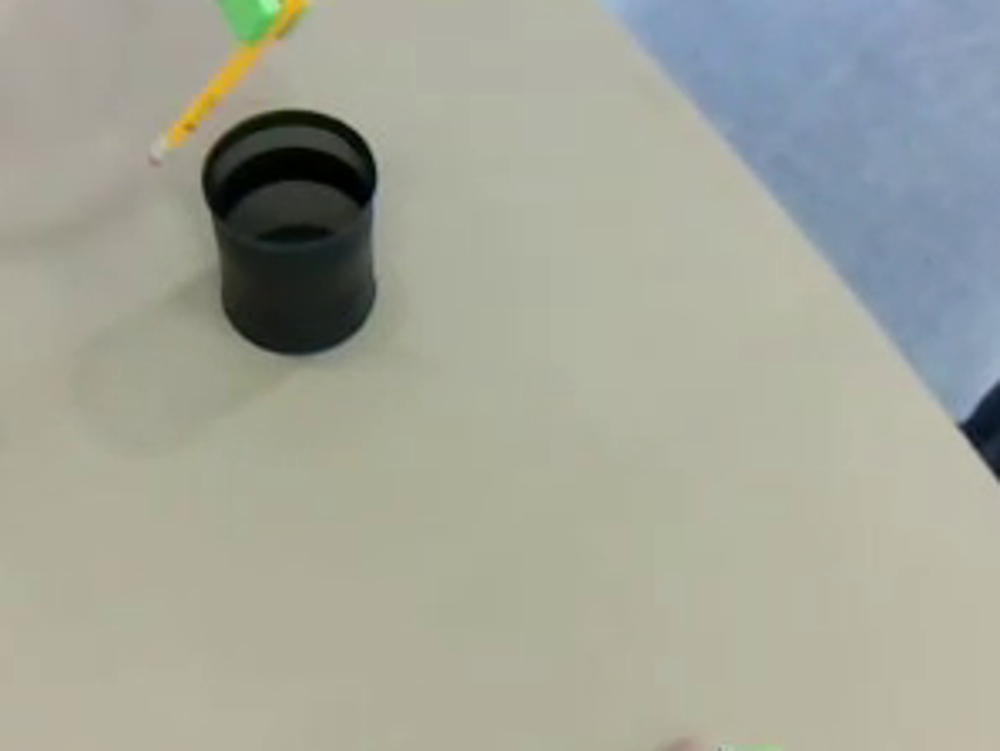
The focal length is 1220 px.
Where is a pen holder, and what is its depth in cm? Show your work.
Pixel: (290, 179)
Edge pixels: (290, 112), (290, 353)
Size in pixels = 353 − 112 = 241 px
Actual size ≈ 12.1 cm
Distance from the camera = focal length × actual size ÷ size in pixels = 1220 × 12.1 ÷ 241 = 61.3 cm
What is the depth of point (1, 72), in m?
0.717
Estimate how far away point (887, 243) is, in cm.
181.4
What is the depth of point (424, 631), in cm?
56.5
